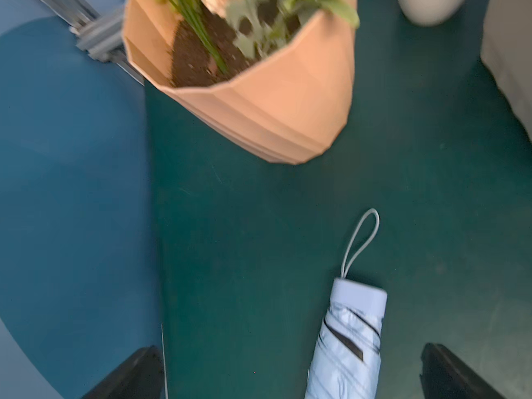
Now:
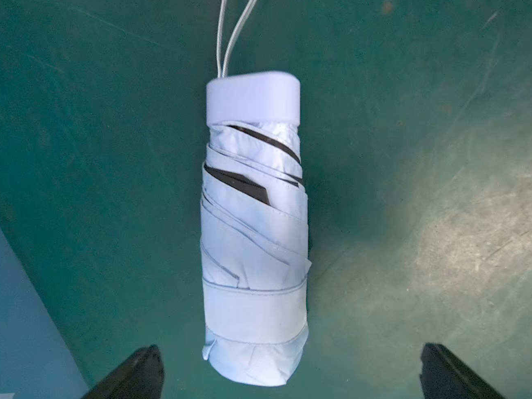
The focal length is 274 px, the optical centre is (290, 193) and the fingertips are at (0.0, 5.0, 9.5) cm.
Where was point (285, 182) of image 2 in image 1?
[372, 350]
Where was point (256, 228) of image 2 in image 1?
[352, 373]
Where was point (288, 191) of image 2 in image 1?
[373, 356]
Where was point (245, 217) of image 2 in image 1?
[346, 364]
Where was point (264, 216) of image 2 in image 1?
[358, 367]
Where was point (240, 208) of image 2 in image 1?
[345, 358]
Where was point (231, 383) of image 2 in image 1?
out of view
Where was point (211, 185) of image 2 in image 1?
[328, 337]
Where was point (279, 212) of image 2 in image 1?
[366, 368]
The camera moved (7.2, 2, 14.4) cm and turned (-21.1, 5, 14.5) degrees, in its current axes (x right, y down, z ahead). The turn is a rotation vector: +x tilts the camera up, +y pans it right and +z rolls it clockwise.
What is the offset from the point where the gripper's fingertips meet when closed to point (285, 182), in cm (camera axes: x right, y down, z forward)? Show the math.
Match in image 1: (372, 350)
Lens distortion: small
Without the rotation = (372, 350) rotated by (21.1, -5, -14.5) degrees = (359, 215)
Parallax in x = 359 − 285 = 74 px
Pixels from centre = 359 − 290 = 69 px
Depth = (focal length × move right − pixels from centre × move ahead) ÷ parallax = (274 × 7.2 − 69 × 14.4) ÷ 74 = (1972.8 − 993.6) ÷ 74 = 979.2 ÷ 74 = 13.2 cm
Right of the camera = (x − centre x) × depth ÷ focal length = (285 − 290) × 13.2 ÷ 274 = -0.2 cm
Down from the camera = (y − centre y) × depth ÷ focal length = (182 − 193) × 13.2 ÷ 274 = -0.5 cm
From the fingertips = (right, down, depth) − fingertips = (-0.2, -0.5, 13.2) − (0.0, 5.0, 9.5) = (-0.2, -5.5, 3.7) cm
Would the fingertips close on that exact spot? no
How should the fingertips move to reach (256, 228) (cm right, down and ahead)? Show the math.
Match in image 1: (352, 373)
Lens distortion: small
Without the rotation = (352, 373) rotated by (21.1, -5, -14.5) degrees = (345, 237)
Parallax in x = 345 − 256 = 89 px
Pixels from centre = 345 − 290 = 55 px
Depth = (focal length × move right − pixels from centre × move ahead) ÷ parallax = (274 × 7.2 − 55 × 14.4) ÷ 89 = (1972.8 − 792) ÷ 89 = 1180.8 ÷ 89 = 13.3 cm
Right of the camera = (x − centre x) × depth ÷ focal length = (256 − 290) × 13.3 ÷ 274 = -1.7 cm
Down from the camera = (y − centre y) × depth ÷ focal length = (228 − 193) × 13.3 ÷ 274 = 1.7 cm
From the fingertips = (right, down, depth) − fingertips = (-1.7, 1.7, 13.3) − (0.0, 5.0, 9.5) = (-1.7, -3.3, 3.8) cm
Would the fingertips close on that exact spot? no
